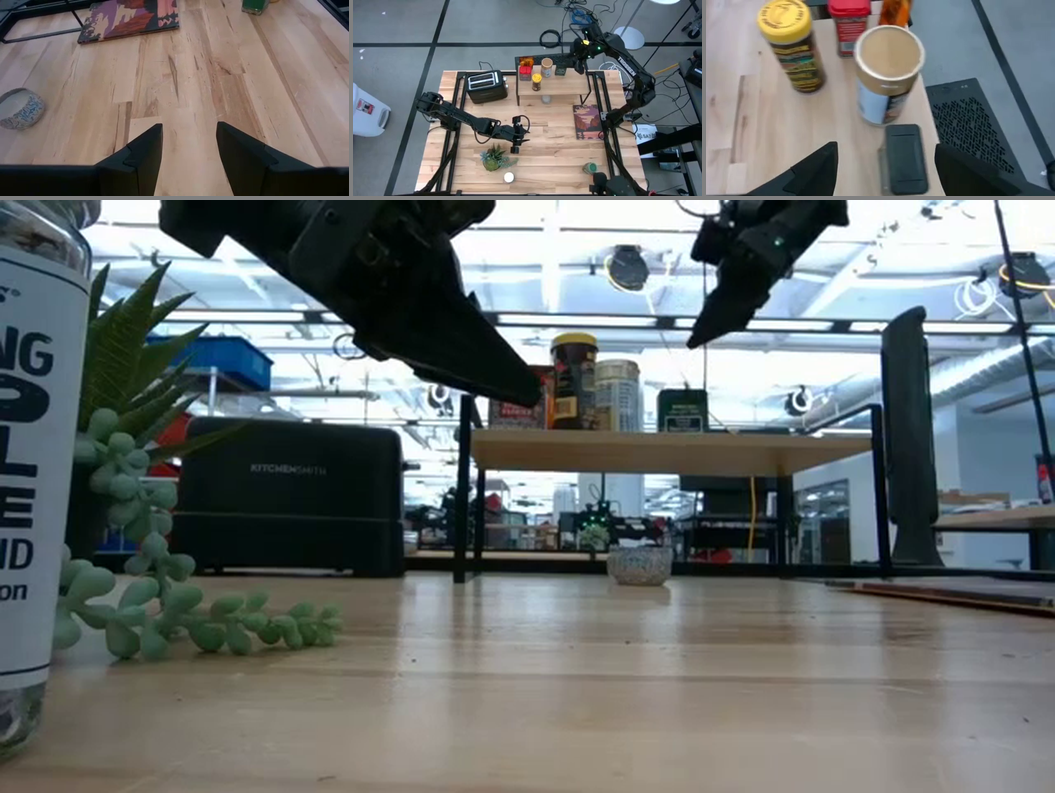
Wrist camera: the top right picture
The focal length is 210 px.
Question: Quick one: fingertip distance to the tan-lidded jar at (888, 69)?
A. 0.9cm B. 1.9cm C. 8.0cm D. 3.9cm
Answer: C

